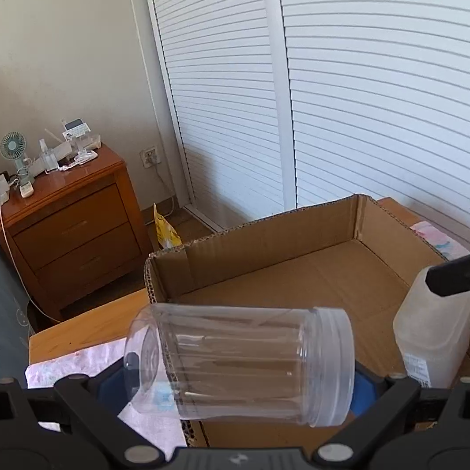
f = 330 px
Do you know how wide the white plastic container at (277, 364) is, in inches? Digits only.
1.7
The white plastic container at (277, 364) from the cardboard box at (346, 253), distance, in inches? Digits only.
11.1
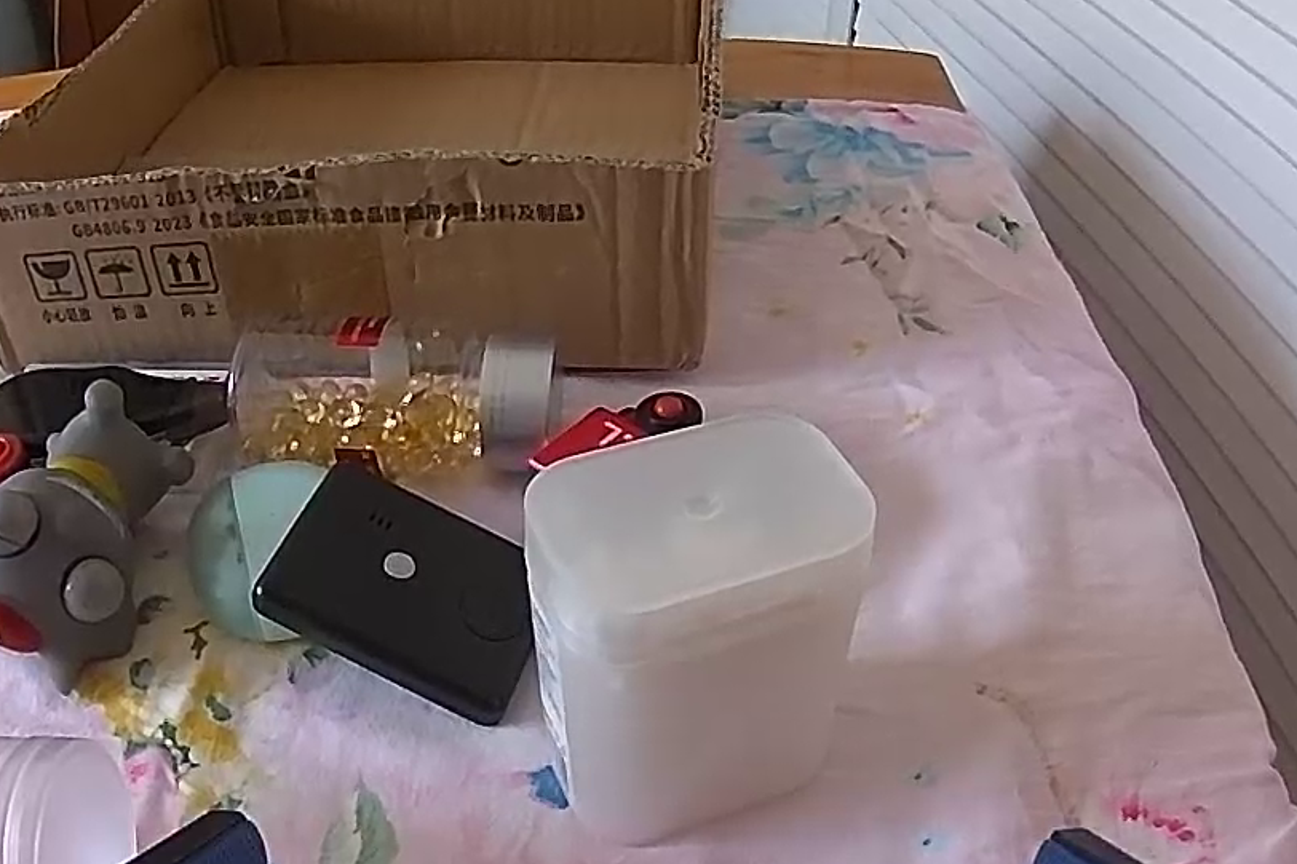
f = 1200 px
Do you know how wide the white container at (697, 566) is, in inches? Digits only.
2.6
